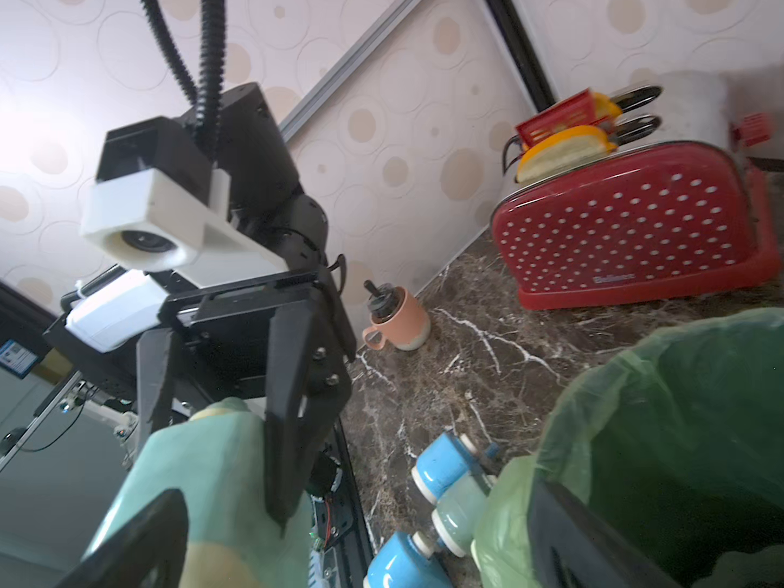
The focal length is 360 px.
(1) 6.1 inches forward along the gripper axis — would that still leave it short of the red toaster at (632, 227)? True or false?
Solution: true
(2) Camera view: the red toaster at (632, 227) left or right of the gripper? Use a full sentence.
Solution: Relative to the gripper, the red toaster at (632, 227) is on the right.
